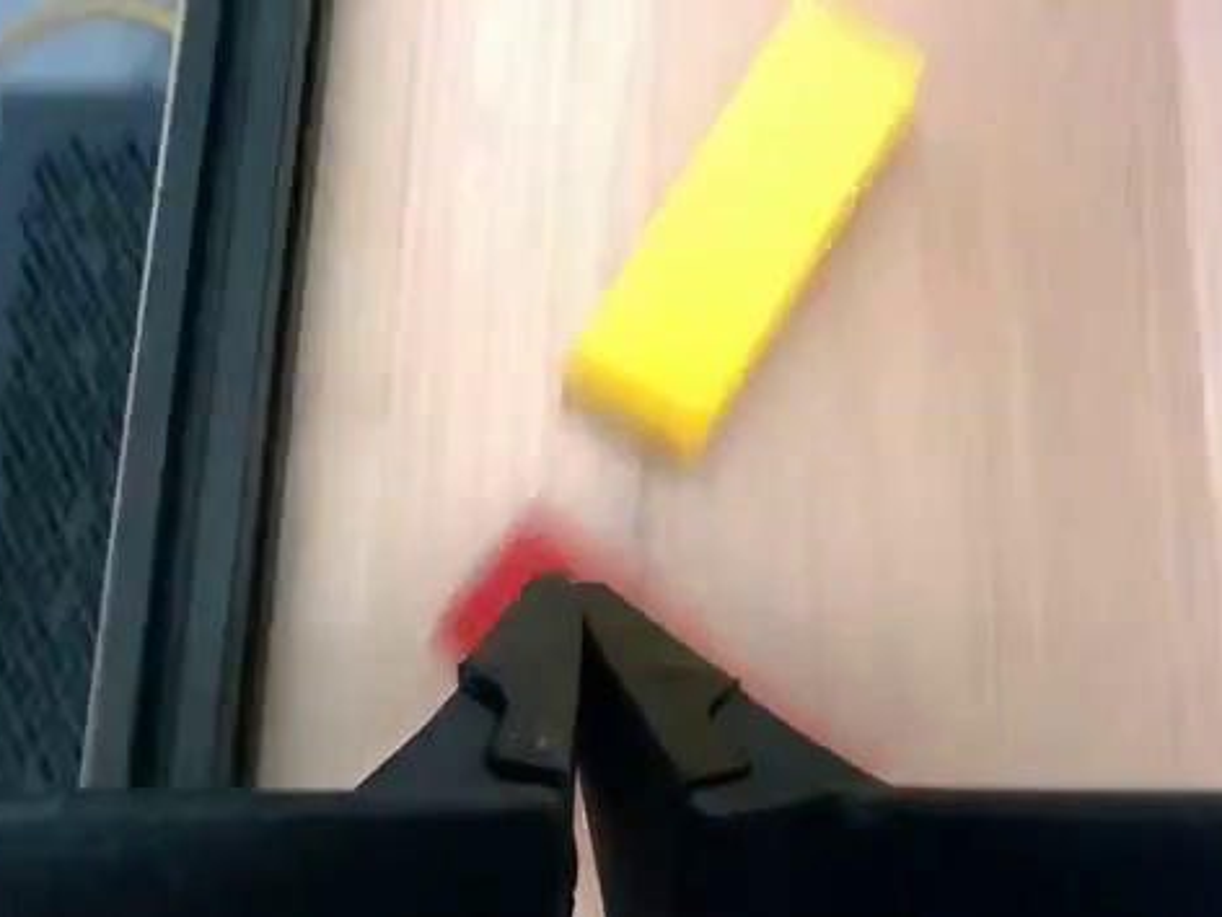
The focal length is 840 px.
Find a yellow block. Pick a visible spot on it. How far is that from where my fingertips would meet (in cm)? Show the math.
Where the fingertips would meet: at (584, 622), depth ~ 11.0 cm
Yellow block: at (801, 138), depth ~ 13.6 cm
Ahead = object depth - fingertip depth = 13.6 - 11.0 = 2.6 cm
Right of the fingertips ~ 3.8 cm
Down from the fingertips ~ -7.4 cm
Distance = sqrt(ahead**2 + right**2 + down**2) = sqrt(2.6**2 + 3.8**2 + (-7.4)**2) = 8.7 cm
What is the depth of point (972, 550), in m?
0.14
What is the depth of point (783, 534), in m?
0.14
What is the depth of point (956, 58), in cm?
15.3
